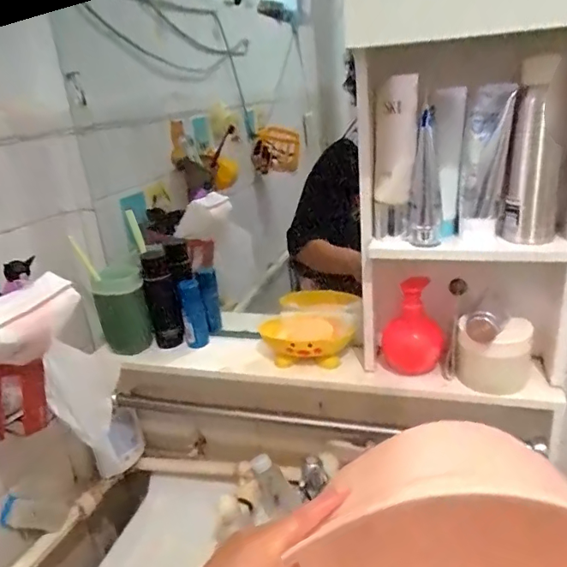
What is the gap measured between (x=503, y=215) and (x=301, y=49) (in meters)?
2.217

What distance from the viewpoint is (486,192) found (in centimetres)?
51.1

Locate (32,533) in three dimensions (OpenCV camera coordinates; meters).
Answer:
(-0.344, 0.343, 0.672)

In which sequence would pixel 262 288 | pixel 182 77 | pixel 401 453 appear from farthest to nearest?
pixel 262 288, pixel 182 77, pixel 401 453

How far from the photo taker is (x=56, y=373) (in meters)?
0.526

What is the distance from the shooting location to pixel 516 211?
19.89 inches

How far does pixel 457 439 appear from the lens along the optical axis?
391 mm

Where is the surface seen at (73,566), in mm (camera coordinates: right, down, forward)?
(-339, 457, 790)

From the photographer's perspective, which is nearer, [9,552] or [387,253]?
[387,253]

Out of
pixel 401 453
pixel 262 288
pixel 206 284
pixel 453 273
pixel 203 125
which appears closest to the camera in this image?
pixel 401 453

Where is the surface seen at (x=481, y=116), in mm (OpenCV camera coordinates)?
(199, -168, 492)

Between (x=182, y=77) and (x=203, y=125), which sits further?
(x=203, y=125)

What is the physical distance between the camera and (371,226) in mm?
553

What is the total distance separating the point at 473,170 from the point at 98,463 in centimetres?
72.3

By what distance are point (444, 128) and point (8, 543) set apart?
748 millimetres

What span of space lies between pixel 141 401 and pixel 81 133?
17.13 inches

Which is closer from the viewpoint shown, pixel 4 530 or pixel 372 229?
pixel 372 229

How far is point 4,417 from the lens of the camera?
21.31 inches

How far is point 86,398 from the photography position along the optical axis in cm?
54.7

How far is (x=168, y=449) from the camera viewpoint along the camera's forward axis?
0.892m

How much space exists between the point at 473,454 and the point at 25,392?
457 mm

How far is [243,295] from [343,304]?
1.044 m

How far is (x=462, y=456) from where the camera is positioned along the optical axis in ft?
1.283
